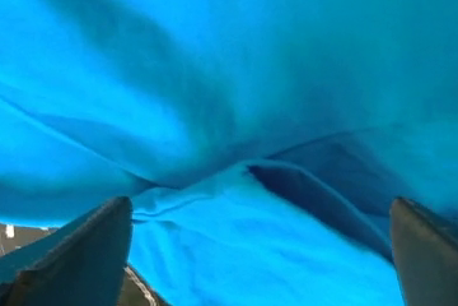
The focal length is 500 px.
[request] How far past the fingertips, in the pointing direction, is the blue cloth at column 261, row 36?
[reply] 0.062 m
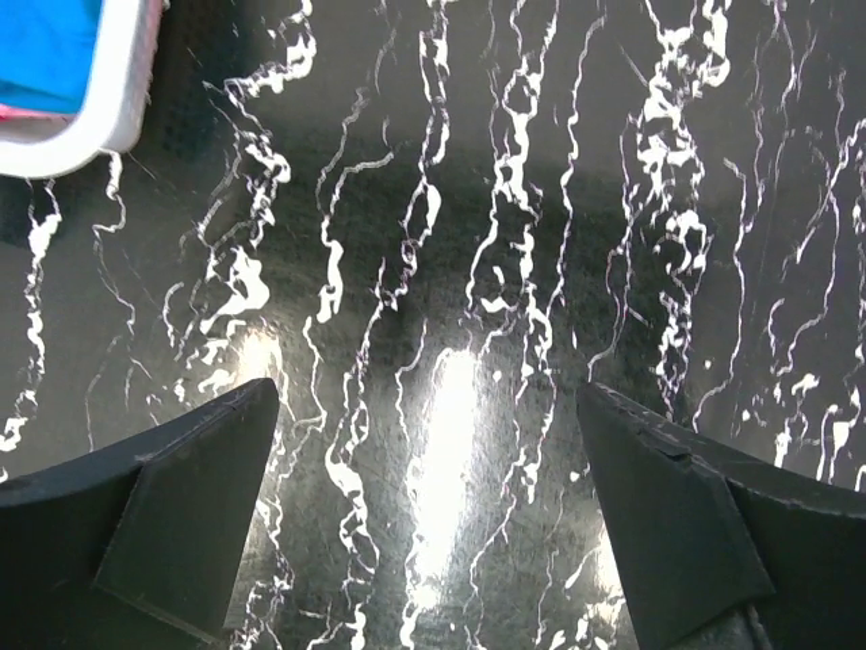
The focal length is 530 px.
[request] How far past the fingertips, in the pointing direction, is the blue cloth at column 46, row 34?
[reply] 0.176 m
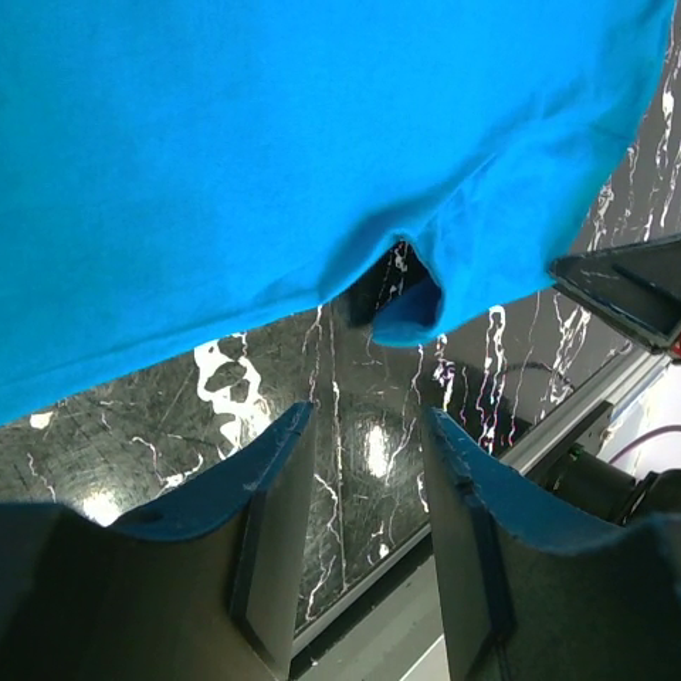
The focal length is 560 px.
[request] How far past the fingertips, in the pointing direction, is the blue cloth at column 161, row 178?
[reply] 0.056 m
